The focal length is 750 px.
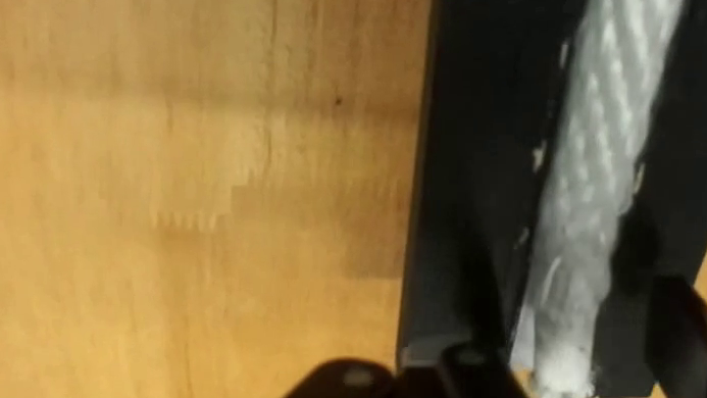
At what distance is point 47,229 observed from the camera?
0.742 ft

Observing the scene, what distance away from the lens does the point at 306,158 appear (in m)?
0.214

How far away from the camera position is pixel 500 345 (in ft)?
0.553

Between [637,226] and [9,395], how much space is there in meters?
0.214

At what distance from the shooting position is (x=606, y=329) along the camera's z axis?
0.165 m

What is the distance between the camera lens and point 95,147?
21.2cm

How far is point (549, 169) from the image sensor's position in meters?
0.146

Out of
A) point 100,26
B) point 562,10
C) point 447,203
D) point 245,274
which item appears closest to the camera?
point 562,10

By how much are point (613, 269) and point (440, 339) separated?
0.042 m

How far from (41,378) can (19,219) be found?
6.3 cm

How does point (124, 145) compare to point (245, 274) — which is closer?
point (124, 145)

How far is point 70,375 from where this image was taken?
10.12 inches

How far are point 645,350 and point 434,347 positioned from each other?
1.97 inches

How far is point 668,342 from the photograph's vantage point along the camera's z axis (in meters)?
0.149

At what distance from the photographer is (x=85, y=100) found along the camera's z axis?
20.5 centimetres

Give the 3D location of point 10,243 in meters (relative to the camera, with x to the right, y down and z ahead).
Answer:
(-0.097, 0.013, 0.229)

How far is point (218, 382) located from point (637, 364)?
0.145m

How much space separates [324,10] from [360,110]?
28mm

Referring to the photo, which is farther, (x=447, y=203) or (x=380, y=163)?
(x=380, y=163)

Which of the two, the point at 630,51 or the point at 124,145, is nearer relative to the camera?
the point at 630,51

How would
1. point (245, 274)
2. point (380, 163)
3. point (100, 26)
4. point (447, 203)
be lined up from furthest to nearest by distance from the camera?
point (245, 274) > point (380, 163) > point (100, 26) > point (447, 203)

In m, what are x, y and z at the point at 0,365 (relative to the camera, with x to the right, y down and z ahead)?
(-0.112, 0.054, 0.254)

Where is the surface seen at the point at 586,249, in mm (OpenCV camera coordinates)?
(49, 10, 151)
